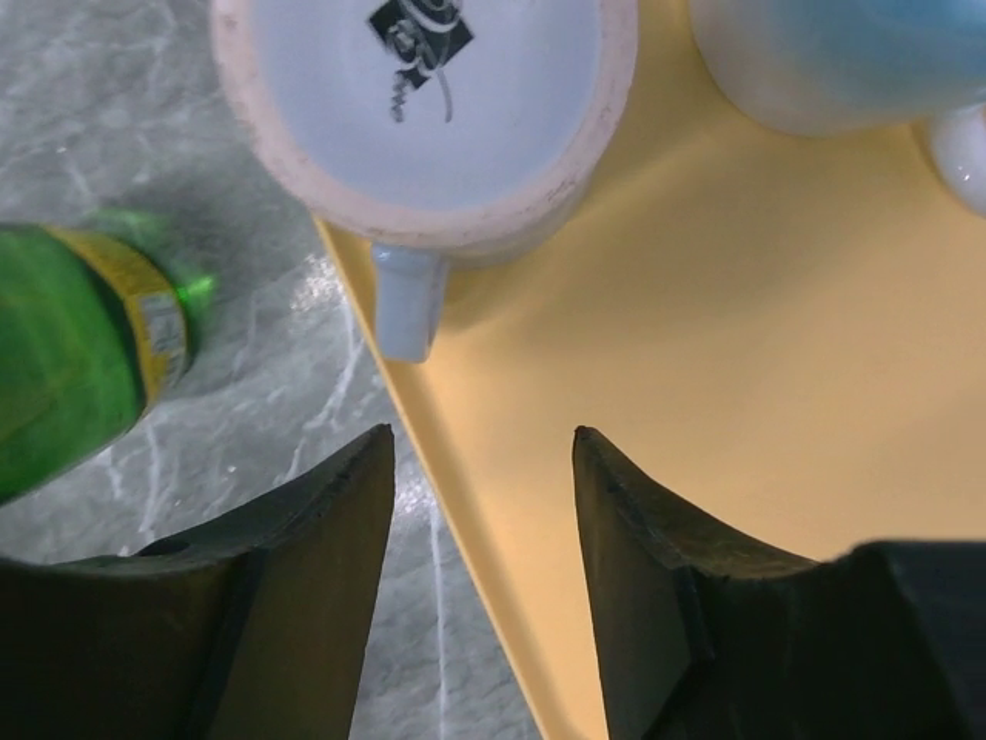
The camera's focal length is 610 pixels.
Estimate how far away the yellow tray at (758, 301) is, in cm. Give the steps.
Physical span ≈ 19.2 cm
Edges: (430, 474), (948, 197)
Apparent span = √((948 − 430)² + (474 − 197)²) = 587 px
Distance = focal length × physical span ÷ apparent span = 610 × 19.2 ÷ 587 = 20.0 cm
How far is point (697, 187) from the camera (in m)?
0.191
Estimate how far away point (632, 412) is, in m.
0.210
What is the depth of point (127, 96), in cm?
18.5
